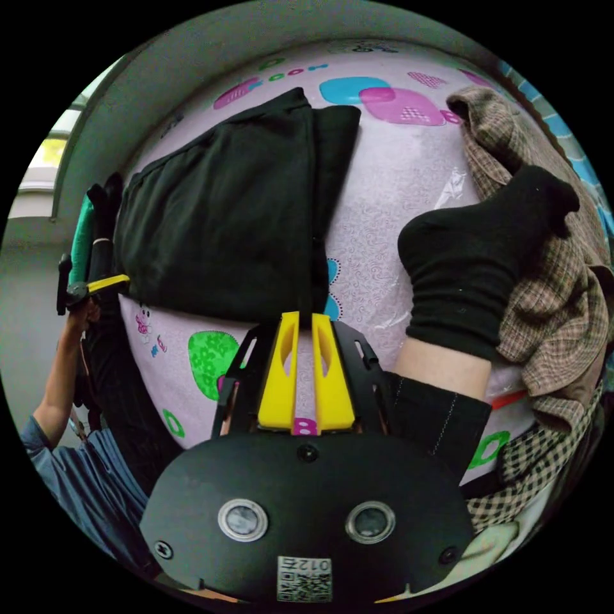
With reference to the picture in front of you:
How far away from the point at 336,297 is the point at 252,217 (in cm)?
12.6

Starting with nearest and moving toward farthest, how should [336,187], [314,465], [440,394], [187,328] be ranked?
[314,465] → [440,394] → [336,187] → [187,328]

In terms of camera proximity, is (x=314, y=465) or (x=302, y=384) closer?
(x=314, y=465)

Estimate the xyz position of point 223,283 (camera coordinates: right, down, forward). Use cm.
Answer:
(-9.7, -3.5, 19.8)

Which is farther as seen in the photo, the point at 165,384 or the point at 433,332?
the point at 165,384

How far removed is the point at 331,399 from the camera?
6.7cm

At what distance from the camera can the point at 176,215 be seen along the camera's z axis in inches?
7.80

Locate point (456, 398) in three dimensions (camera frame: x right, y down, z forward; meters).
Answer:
(0.091, 0.051, 0.077)

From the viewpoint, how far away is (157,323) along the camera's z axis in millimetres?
304

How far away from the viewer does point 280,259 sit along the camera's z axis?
173mm

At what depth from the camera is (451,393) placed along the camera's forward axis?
0.266 ft

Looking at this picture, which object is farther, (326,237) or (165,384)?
(165,384)

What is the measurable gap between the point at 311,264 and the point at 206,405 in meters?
0.312

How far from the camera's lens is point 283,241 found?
168 mm

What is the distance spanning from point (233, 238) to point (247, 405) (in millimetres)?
179

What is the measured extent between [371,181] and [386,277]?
0.118 m

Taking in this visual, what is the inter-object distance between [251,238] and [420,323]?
0.178m

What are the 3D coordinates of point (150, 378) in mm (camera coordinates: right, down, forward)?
(-405, 170, 347)

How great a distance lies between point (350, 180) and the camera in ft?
0.579

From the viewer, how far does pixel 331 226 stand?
0.620 ft

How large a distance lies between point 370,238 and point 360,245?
1.4 centimetres

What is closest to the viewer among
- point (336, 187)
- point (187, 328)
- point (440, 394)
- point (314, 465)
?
point (314, 465)

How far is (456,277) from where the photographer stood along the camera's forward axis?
0.330 feet
